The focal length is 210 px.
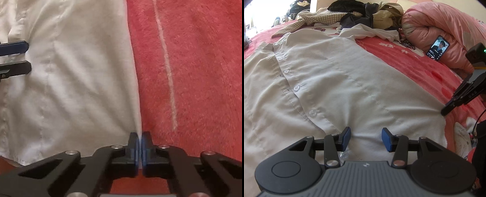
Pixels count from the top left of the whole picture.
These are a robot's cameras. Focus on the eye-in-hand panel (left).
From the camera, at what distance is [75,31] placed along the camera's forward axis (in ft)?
0.649

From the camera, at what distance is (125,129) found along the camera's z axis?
145 mm

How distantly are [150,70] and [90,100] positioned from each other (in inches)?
2.22

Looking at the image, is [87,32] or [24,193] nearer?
[24,193]

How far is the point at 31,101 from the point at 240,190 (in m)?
0.214

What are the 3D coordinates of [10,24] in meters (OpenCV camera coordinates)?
(-0.179, -0.116, 0.283)

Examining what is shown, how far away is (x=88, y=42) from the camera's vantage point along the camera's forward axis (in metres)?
0.185

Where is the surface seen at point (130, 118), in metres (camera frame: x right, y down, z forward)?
(0.007, 0.014, 0.147)

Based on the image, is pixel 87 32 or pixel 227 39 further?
pixel 87 32

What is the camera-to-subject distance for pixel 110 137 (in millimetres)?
151

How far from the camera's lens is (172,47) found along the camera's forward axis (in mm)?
146

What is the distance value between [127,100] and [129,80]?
0.015 metres

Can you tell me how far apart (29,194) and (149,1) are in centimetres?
16.5

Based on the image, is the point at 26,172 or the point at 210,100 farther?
the point at 210,100

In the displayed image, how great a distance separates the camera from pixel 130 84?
154 millimetres

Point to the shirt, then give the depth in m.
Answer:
(57, 28), 0.216 m

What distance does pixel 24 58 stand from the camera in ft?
0.789

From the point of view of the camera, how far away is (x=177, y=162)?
0.269 feet
